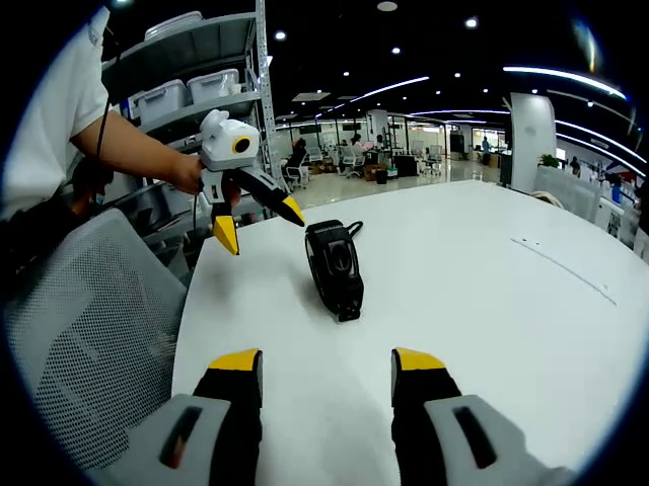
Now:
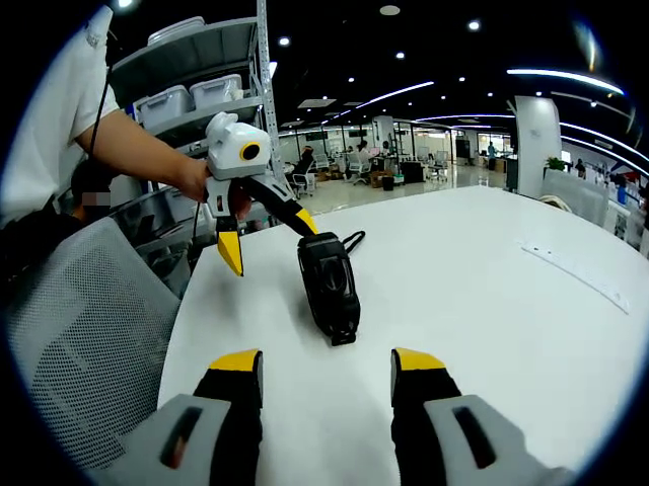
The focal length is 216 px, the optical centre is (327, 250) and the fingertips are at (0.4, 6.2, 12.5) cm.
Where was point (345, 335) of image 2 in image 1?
[351, 311]
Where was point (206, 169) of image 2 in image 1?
[199, 163]
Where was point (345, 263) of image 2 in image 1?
[350, 247]
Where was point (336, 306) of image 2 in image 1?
[342, 286]
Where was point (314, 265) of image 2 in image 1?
[323, 249]
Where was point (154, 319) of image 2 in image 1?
[163, 308]
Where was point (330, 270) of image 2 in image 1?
[337, 253]
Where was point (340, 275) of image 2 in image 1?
[346, 258]
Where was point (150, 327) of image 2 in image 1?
[159, 315]
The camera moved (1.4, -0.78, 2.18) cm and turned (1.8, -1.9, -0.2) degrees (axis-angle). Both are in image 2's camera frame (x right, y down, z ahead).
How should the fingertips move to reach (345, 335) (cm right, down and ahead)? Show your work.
Match in image 1: (351, 311)
Lens distortion: too large to triangulate
Depth ≈ 18.7 cm
Right of the camera ≈ 1.6 cm
Down from the camera ≈ 7.8 cm
Offset = (right, down, depth) − fingertips = (1.6, 7.8, 18.7) − (0.4, 6.2, 12.5) = (1.2, 1.6, 6.2) cm
Between the fingers? no
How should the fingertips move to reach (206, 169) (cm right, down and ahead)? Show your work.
Match in image 1: (199, 163)
Lens distortion: too large to triangulate
Depth ≈ 24.4 cm
Right of the camera ≈ -16.5 cm
Down from the camera ≈ -11.1 cm
Offset = (right, down, depth) − fingertips = (-16.5, -11.1, 24.4) − (0.4, 6.2, 12.5) = (-16.9, -17.3, 11.9) cm
Between the fingers? no
